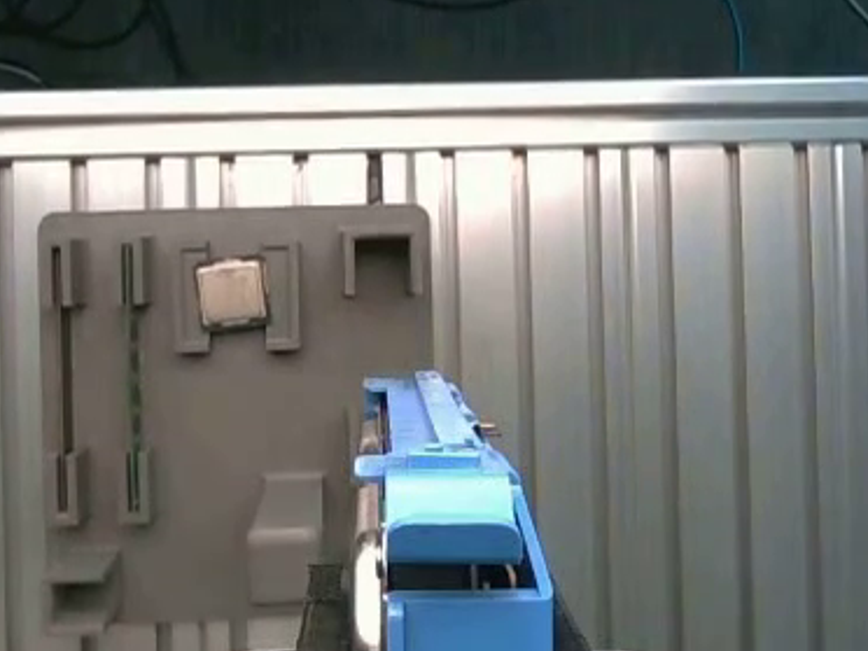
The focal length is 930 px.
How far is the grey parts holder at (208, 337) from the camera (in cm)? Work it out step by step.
Physical size ≈ 21.4 cm
Edges: (234, 211), (241, 614)
Apparent size = sqrt((241 - 234)^2 + (614 - 211)^2) = 403 px
Depth = focal length * physical size / apparent size = 930 * 21.4 / 403 = 49.4 cm
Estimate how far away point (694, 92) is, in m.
0.515
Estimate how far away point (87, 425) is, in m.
0.484
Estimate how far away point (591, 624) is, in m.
0.504
